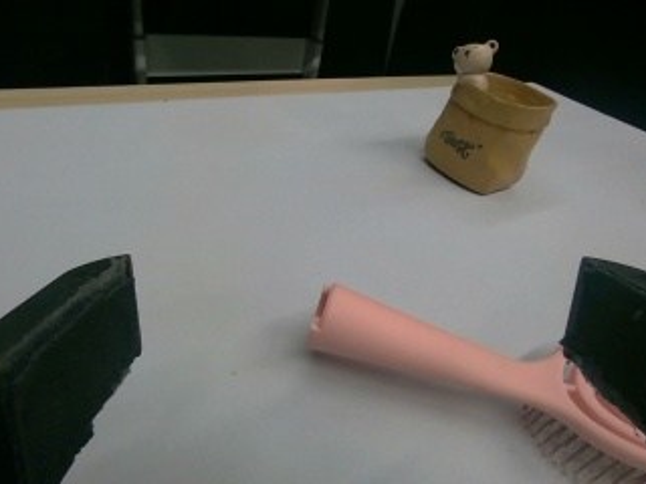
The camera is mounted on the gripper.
The surface at 612,456 is how far from the camera in m? Return JSON.
Answer: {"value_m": 0.172}
Which object lies further away from the lens, the surface at 574,109 or the surface at 180,458? Return JSON.
Answer: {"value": "surface at 574,109"}
From where this photo was taken, how far away is the surface at 311,85 in m? Return JSON.
Answer: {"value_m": 0.578}
Checking: how far is the surface at 317,146 from my camera right now in m? Return JSON.
Answer: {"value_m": 0.383}
depth check: the surface at 433,319 vs the surface at 406,65, which is farther
Return JSON.
Answer: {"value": "surface at 406,65"}
How long would a straight line from the surface at 574,109 to the surface at 180,458 be in m? Return JSON.
Answer: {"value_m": 0.698}
